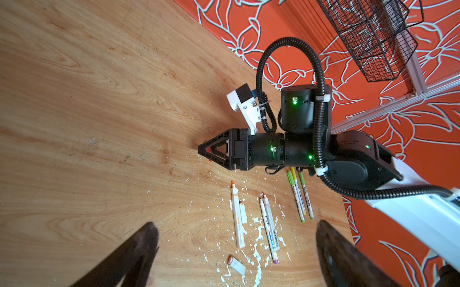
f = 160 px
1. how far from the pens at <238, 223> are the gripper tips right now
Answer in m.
around 0.261 meters
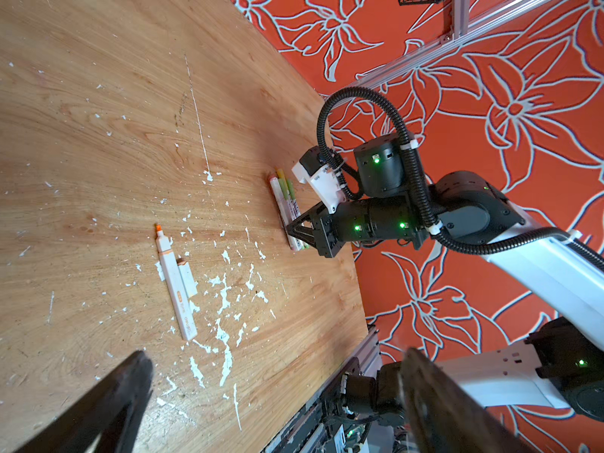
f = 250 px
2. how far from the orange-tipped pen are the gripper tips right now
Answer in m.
around 0.205 meters
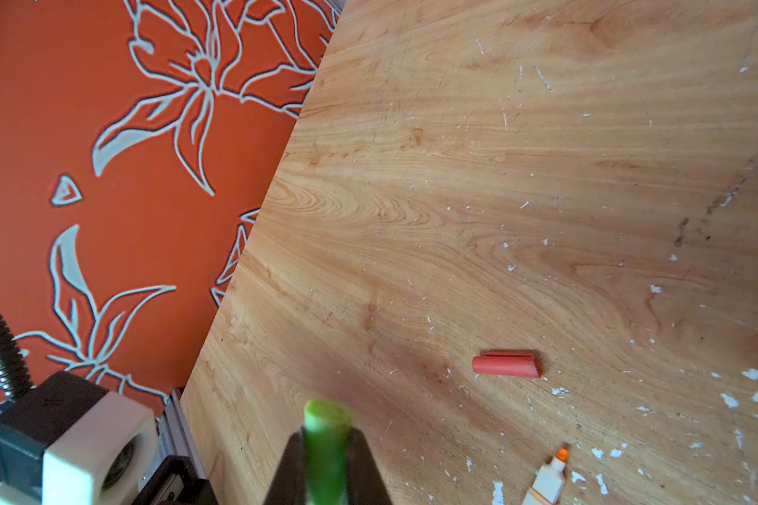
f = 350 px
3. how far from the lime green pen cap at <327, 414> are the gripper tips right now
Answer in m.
around 0.009 meters
